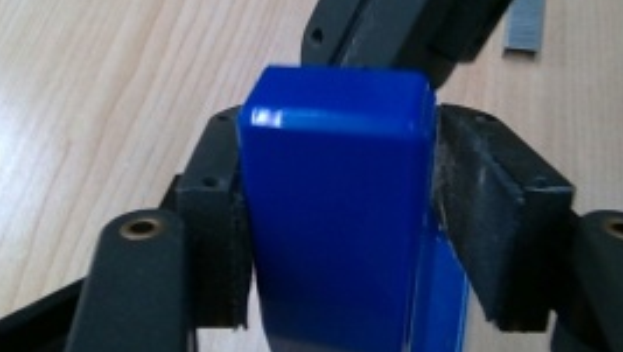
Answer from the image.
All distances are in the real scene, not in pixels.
Please compute the straight-line distance between the point at (332, 143) and the point at (530, 61). A rough figure will do.
roughly 17 centimetres
How far is the point at (467, 257) from me, looking through this camera? A rough figure will do.
roughly 8 centimetres
Which is at less depth: the point at (530, 61) or the point at (332, 143)?
the point at (332, 143)
